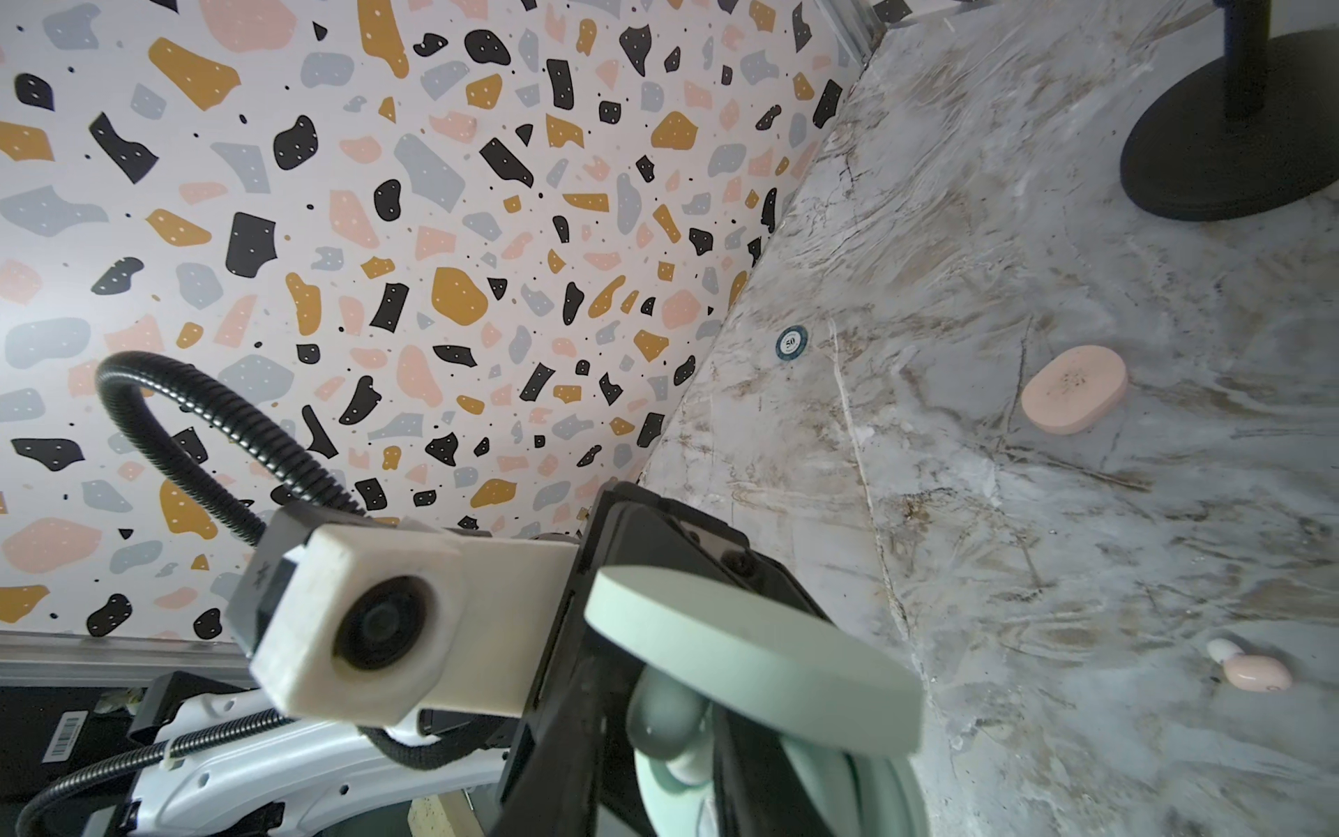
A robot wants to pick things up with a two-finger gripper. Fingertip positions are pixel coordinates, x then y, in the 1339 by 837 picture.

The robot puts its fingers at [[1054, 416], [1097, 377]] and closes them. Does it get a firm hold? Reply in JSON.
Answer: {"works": false, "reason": "too_narrow"}

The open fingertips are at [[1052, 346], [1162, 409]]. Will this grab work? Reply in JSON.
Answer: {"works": true}

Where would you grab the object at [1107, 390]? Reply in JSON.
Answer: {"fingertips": [[1025, 437], [1130, 354]]}

